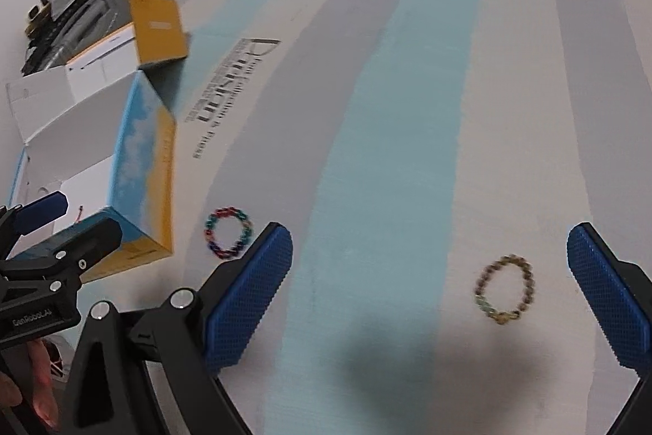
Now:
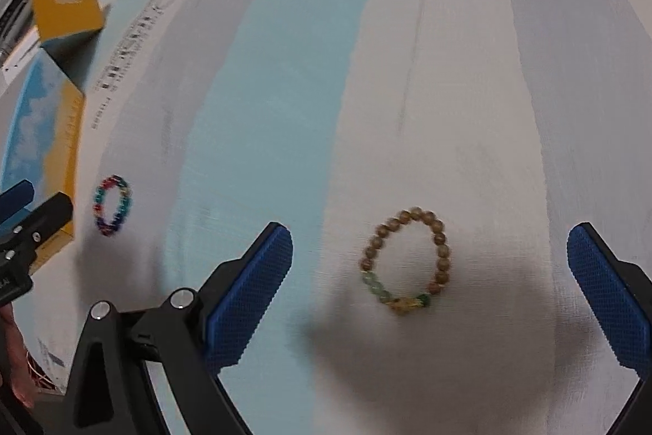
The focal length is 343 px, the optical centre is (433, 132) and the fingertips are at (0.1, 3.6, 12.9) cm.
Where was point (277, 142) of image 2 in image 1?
[403, 200]
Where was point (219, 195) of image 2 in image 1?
[351, 237]
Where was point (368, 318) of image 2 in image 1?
[477, 327]
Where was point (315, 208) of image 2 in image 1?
[439, 251]
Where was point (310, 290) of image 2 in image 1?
[437, 308]
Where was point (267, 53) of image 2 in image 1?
[384, 124]
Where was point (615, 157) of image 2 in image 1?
[639, 224]
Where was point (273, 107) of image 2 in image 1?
[396, 171]
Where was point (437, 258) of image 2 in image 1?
[525, 287]
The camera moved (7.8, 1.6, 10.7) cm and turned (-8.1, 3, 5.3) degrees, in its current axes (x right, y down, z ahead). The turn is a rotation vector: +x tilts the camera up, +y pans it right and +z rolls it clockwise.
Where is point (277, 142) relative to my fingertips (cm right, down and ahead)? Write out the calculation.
Same point in image 1: (403, 200)
Lens distortion: too large to triangulate
Estimated depth ≈ 25.0 cm
Right of the camera ≈ -12.2 cm
Down from the camera ≈ 0.8 cm
Offset = (right, down, depth) - fingertips = (-12.2, 0.8, 25.0) - (0.1, 3.6, 12.9) = (-12.3, -2.8, 12.1) cm
Between the fingers? no
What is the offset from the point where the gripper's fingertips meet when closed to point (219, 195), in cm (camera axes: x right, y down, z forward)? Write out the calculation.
Same point in image 1: (351, 237)
Lens distortion: too large to triangulate
Estimated depth ≈ 22.9 cm
Right of the camera ≈ -16.8 cm
Down from the camera ≈ 5.0 cm
Offset = (right, down, depth) - fingertips = (-16.8, 5.0, 22.9) - (0.1, 3.6, 12.9) = (-16.9, 1.4, 10.0) cm
Between the fingers? no
